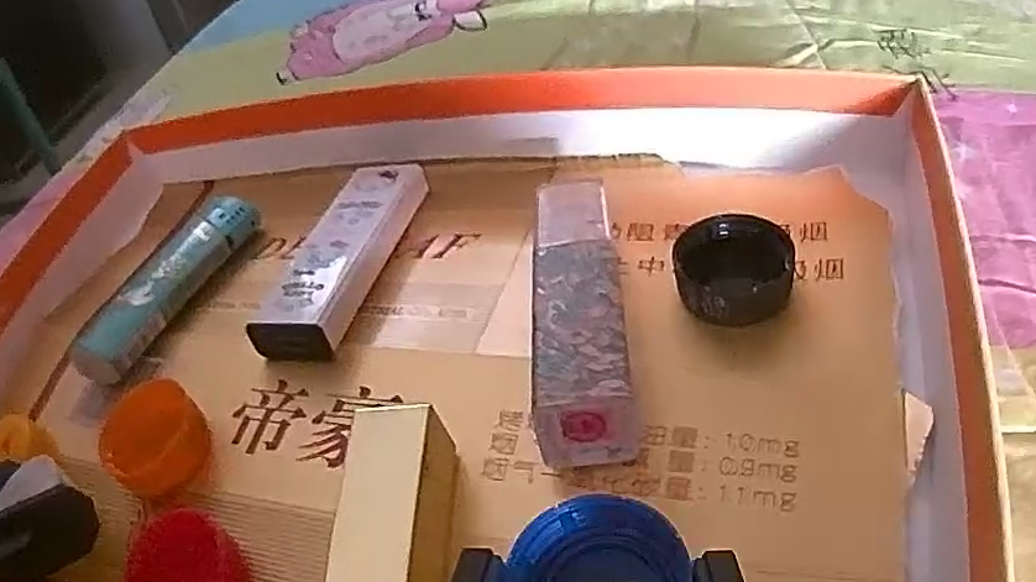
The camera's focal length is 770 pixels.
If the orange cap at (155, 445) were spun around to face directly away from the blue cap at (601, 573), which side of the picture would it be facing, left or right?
left
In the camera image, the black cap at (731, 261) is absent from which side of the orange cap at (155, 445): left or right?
left
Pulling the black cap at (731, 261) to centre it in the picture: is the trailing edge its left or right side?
right
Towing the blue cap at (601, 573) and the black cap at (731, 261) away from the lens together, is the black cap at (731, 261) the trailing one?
no
